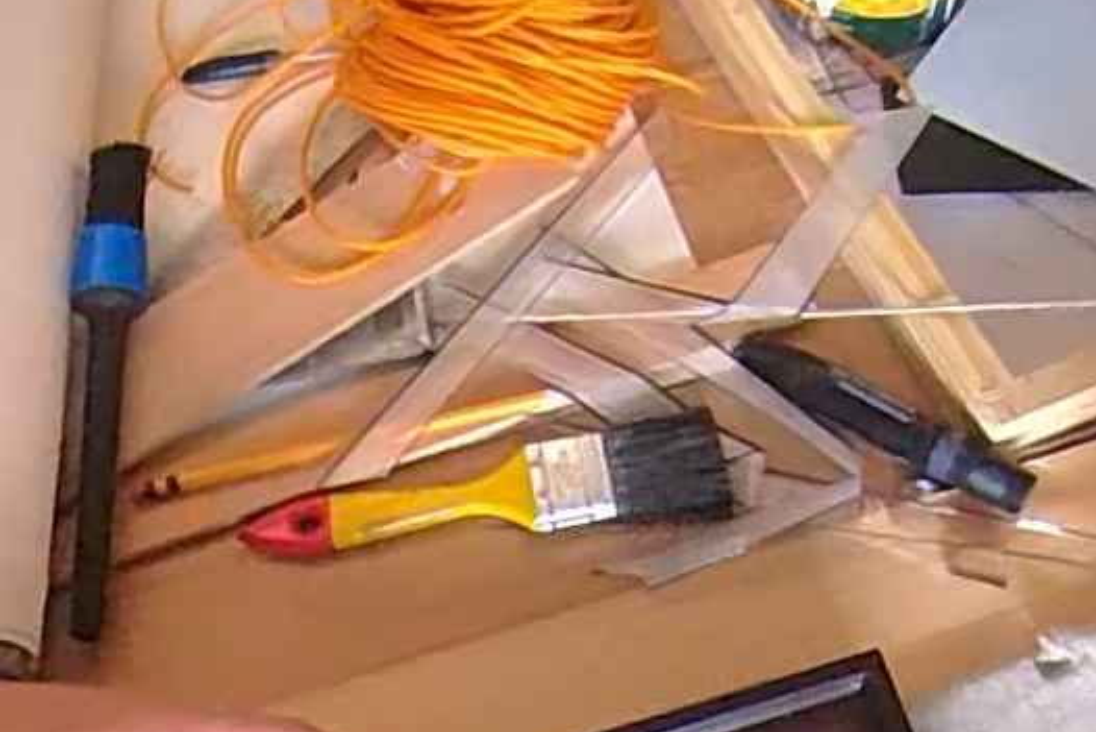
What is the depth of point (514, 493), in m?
0.49
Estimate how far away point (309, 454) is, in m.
0.50
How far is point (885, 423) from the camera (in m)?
0.50
